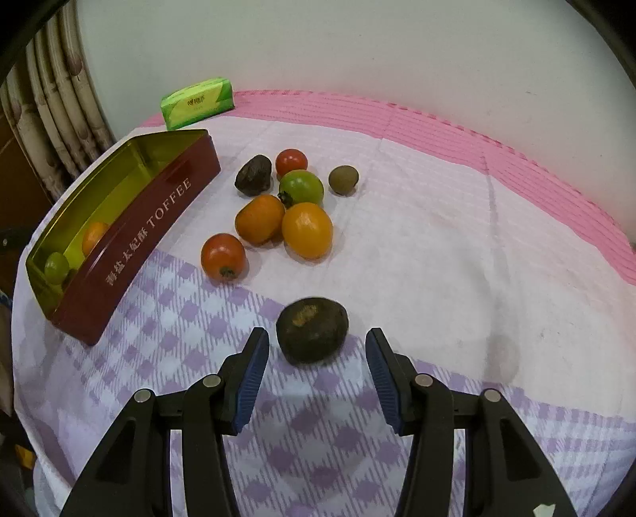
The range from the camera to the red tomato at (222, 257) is 146mm.
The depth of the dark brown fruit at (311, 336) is 117mm.
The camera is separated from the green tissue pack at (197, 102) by 315mm.
